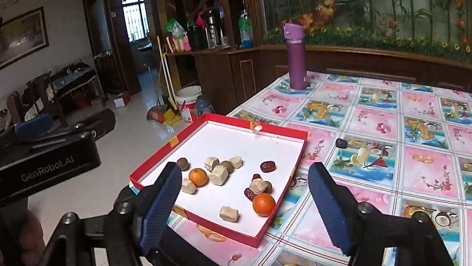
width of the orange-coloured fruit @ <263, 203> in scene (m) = 0.031
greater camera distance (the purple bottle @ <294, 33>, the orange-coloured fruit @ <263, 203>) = purple bottle
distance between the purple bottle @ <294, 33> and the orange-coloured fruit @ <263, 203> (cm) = 53.0
